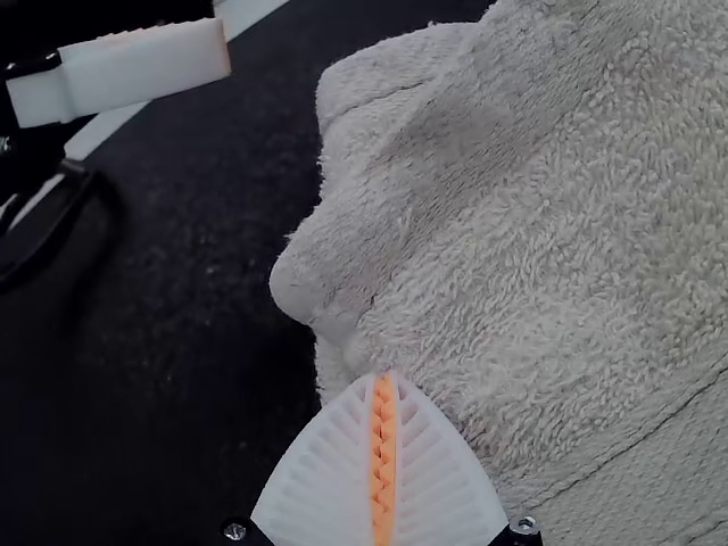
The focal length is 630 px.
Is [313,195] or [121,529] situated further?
[313,195]

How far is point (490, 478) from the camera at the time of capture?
4.28 inches

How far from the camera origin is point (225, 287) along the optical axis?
20.6 cm

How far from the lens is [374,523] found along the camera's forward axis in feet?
0.337

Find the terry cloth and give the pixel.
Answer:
(547, 249)

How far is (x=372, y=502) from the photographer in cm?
10.6

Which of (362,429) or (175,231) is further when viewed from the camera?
(175,231)

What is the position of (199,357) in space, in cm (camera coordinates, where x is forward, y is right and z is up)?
(19.3, -5.5, -2.3)

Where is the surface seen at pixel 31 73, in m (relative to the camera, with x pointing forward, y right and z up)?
(0.116, -0.078, 0.048)

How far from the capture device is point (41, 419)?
0.750 ft

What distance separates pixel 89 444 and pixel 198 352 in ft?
0.194

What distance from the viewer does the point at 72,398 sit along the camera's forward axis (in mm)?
222

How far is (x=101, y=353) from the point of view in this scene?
0.746 feet

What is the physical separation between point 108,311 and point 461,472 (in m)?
0.188

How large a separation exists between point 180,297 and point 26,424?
0.105m

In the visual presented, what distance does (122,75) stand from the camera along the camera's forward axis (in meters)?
0.118

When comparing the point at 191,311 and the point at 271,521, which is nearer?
the point at 271,521

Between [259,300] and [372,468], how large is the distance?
0.093 meters
